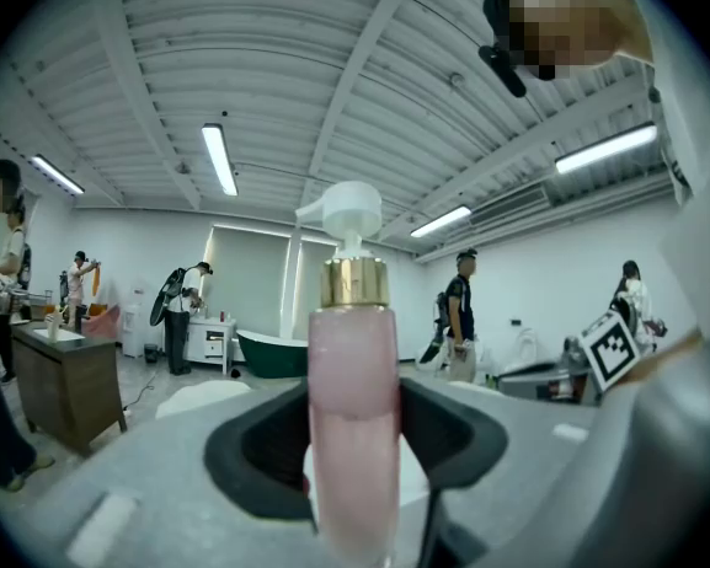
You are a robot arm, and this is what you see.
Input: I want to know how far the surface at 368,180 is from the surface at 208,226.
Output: Estimated: 2.80 m.
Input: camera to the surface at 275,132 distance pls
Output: Close to 1.46 m.
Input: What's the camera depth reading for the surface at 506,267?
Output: Around 2.59 m.
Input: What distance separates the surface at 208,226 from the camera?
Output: Estimated at 2.68 m.
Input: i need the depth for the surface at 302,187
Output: That's 2.40 m.
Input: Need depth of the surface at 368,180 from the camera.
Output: Roughly 2.23 m from the viewpoint.
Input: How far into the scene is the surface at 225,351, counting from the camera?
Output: Close to 2.21 m.
